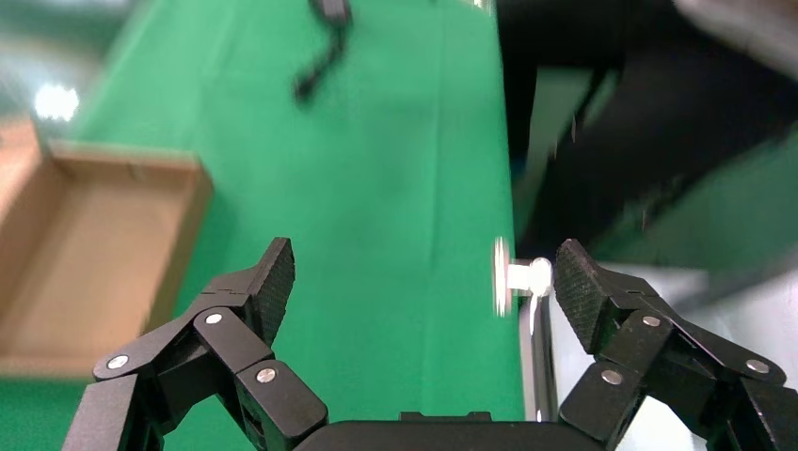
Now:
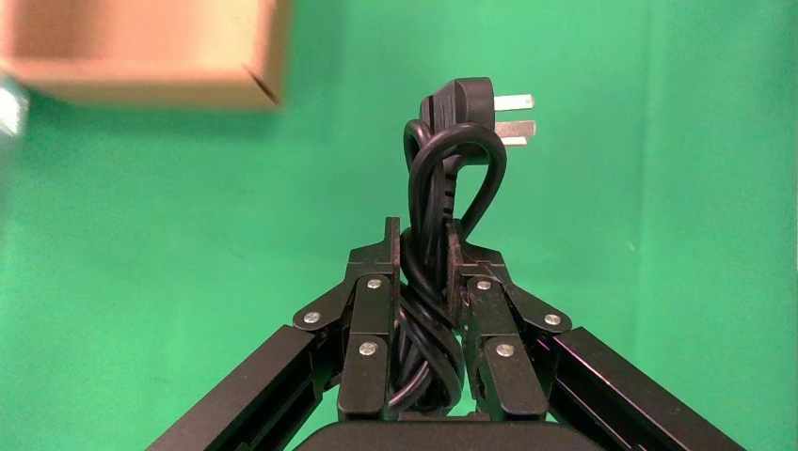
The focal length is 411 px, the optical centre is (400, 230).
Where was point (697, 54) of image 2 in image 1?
[456, 348]
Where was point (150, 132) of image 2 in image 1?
[38, 390]
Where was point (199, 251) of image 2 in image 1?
out of view
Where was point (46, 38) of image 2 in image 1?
out of view
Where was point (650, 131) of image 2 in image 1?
[424, 403]
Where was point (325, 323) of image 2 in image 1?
on the gripper
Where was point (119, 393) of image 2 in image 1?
out of view
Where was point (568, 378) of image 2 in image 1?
on the gripper
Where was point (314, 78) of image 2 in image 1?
hidden
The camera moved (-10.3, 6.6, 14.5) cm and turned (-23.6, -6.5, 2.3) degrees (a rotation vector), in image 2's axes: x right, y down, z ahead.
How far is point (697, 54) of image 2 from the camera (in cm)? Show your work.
In image 1: (456, 348)
Lens distortion: small
Without the rotation = (456, 348) rotated by (23.6, 6.5, -2.3) degrees = (504, 173)
Shift in x = 504 - 697 = -193 px
Pixels from centre = 504 - 400 = 104 px
Depth = (focal length * move right - pixels from centre * move ahead) / shift = (411 * (-10.3) - 104 * 14.5) / (-193) = (-4233.3 - 1508) / (-193) = -5741.3 / (-193) = 29.7 cm
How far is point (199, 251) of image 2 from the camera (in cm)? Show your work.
In image 1: out of view, so can't triangulate
Estimated depth: about 30.6 cm
